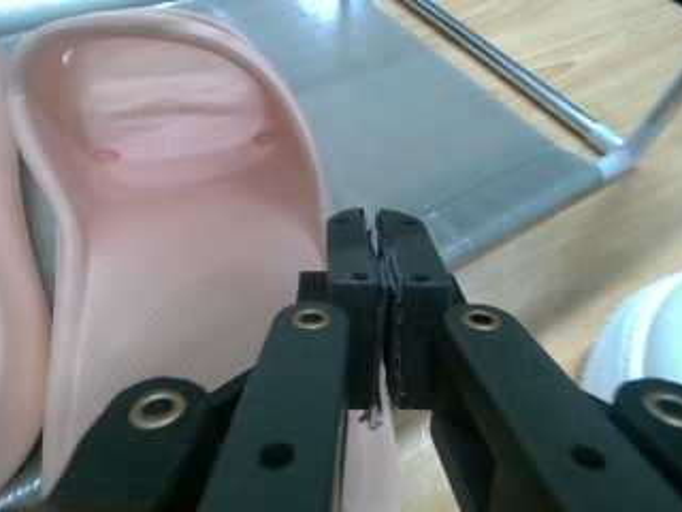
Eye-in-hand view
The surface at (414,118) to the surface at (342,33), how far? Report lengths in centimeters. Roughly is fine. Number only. 9
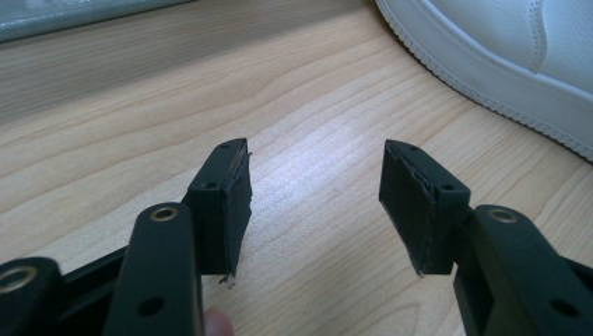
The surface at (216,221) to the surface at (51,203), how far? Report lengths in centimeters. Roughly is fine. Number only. 8
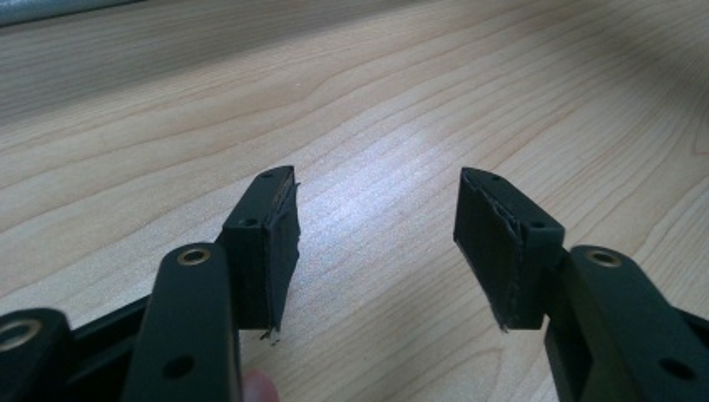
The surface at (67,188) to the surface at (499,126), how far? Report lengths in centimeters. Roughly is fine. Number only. 18
